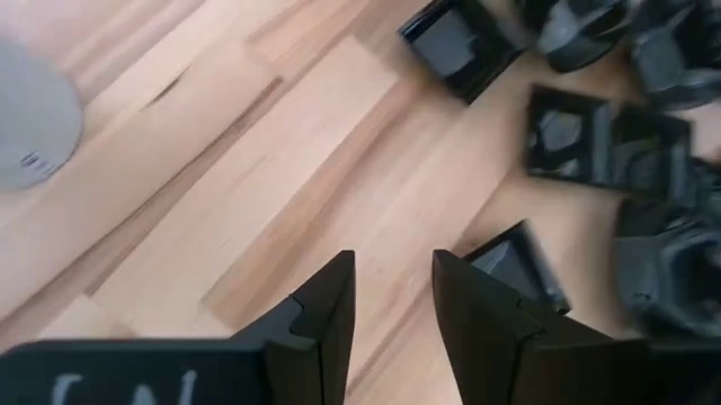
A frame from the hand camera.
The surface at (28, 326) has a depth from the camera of 0.176 meters.
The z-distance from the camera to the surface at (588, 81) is 0.258 meters.
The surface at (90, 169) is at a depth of 0.188 meters.
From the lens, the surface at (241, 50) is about 0.211 meters away.
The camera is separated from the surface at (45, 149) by 0.168 meters.
